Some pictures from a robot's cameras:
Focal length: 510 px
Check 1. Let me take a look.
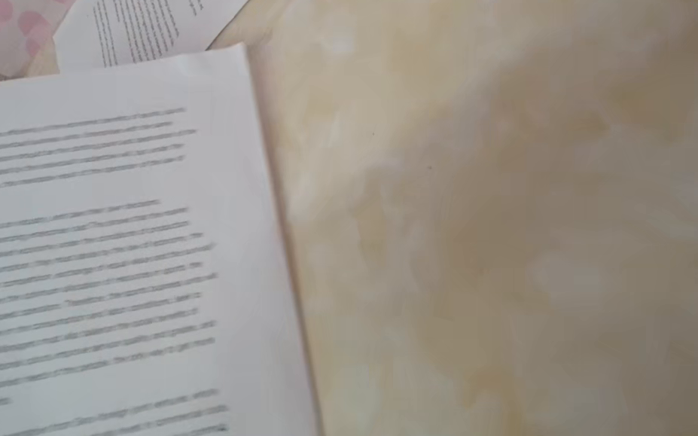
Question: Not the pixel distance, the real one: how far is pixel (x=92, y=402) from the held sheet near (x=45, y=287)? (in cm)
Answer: A straight line from pixel (x=92, y=402) to the held sheet near (x=45, y=287) would be 5.3 cm long.

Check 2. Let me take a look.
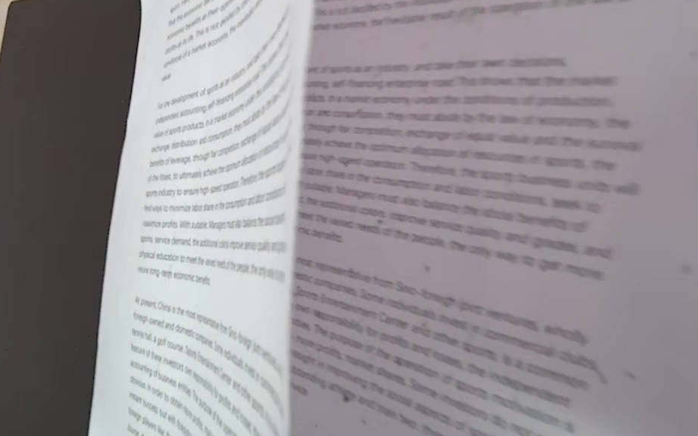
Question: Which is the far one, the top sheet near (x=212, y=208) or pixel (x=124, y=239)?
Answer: Of the pair the top sheet near (x=212, y=208) and pixel (x=124, y=239), the one farther out is pixel (x=124, y=239).

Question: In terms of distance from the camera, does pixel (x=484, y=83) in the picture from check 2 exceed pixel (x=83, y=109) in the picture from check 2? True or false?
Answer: False.

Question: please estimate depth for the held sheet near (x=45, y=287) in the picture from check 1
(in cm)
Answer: The distance from the camera to the held sheet near (x=45, y=287) in the picture from check 1 is 21.2 cm.

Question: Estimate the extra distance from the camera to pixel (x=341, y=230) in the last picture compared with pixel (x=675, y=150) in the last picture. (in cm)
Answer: Depth-wise, pixel (x=341, y=230) in the last picture exceeds pixel (x=675, y=150) in the last picture by 4.9 cm.

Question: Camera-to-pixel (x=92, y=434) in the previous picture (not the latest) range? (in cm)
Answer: The camera depth at pixel (x=92, y=434) in the previous picture (not the latest) is 19.7 cm.

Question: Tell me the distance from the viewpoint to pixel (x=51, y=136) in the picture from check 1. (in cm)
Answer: Measured from the camera, pixel (x=51, y=136) in the picture from check 1 is 23.6 cm away.

